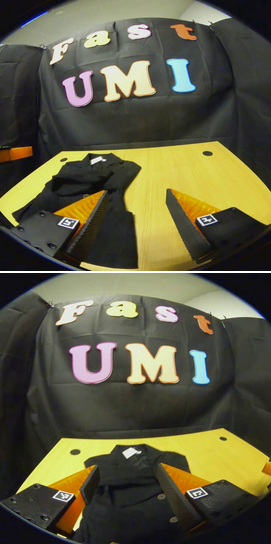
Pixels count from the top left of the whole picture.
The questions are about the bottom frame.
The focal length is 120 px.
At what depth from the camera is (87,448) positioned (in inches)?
19.52

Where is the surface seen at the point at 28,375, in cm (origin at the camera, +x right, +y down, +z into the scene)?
(-76.2, -27.8, 57.0)

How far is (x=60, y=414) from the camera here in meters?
0.724

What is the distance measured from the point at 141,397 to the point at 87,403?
0.347 m

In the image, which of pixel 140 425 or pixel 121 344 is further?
pixel 140 425

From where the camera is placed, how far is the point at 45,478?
25.6 centimetres

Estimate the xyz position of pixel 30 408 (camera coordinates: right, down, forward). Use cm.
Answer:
(-75.4, -0.1, 62.1)

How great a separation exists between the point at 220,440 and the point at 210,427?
0.247 metres

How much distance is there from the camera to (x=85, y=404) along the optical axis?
2.353ft

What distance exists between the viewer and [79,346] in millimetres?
626

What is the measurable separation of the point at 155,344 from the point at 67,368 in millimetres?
608

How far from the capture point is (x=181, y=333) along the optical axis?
64.4cm

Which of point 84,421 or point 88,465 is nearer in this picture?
point 88,465

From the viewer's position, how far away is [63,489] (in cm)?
6.6

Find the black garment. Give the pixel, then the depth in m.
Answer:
(129, 483), 0.270 m

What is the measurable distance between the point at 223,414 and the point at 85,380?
97.8 cm

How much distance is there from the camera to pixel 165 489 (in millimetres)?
95
